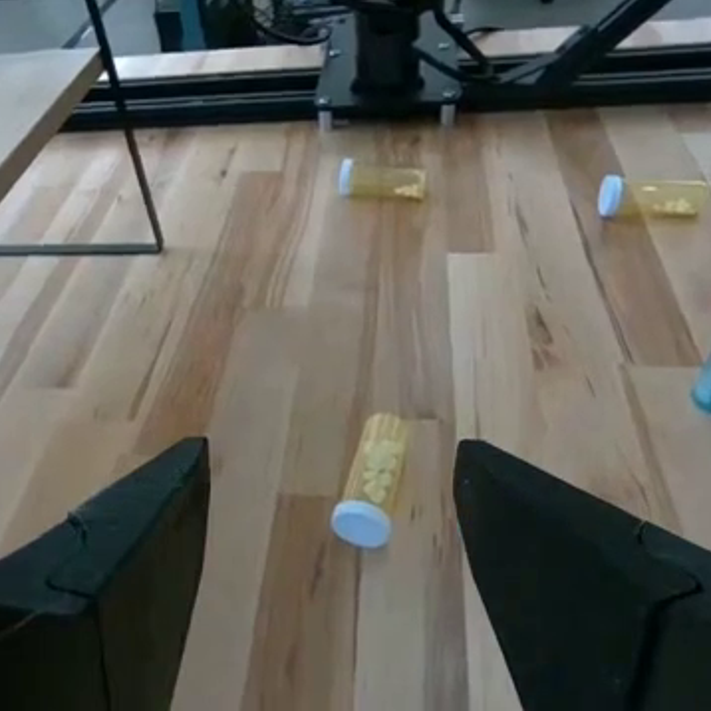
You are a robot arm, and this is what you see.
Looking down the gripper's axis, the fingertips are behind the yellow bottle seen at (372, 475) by 17.7 cm.
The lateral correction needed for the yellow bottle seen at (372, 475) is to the right.
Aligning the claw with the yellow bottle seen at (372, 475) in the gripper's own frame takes 3.1 cm to the right and 10.4 cm down.
